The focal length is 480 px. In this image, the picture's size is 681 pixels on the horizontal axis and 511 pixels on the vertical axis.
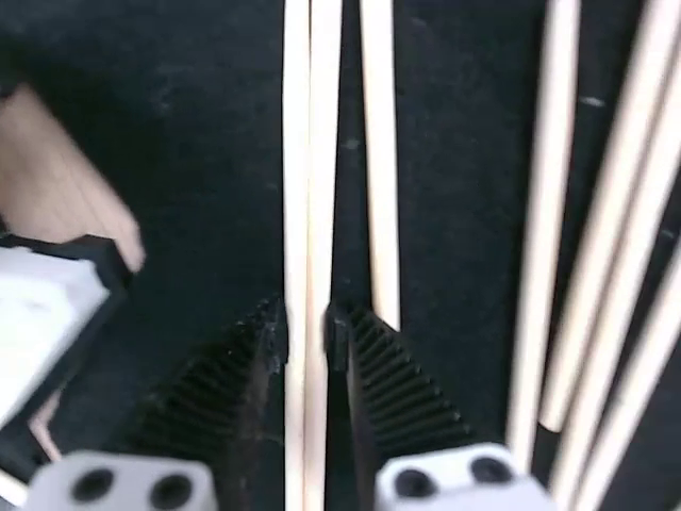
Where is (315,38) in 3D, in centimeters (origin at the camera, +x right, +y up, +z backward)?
(-0.7, 4.7, -10.4)

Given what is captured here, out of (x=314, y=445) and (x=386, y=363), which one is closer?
(x=386, y=363)

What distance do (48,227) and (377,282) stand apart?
84mm

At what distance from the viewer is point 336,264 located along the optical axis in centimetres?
12.4

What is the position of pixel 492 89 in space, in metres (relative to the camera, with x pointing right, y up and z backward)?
(0.032, 0.037, -0.107)

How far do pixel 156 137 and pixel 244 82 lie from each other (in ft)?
0.082

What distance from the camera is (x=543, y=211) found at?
0.378 ft

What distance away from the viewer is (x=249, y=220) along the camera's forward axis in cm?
12.0

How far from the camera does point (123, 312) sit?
126 mm

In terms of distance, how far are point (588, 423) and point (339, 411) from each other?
0.071 m

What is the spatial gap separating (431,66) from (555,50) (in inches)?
1.04

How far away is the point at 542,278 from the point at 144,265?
3.95 inches

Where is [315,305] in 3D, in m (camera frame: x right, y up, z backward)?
(-0.009, -0.013, -0.127)

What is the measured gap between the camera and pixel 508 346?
130mm

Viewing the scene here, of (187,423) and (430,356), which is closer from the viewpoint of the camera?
(187,423)

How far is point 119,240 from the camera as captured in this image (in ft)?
0.393

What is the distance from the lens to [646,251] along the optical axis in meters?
0.118

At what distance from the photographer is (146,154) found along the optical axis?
0.378ft

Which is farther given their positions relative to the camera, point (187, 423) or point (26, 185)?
point (26, 185)

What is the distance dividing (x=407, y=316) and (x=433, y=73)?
60mm

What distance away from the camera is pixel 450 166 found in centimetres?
11.3
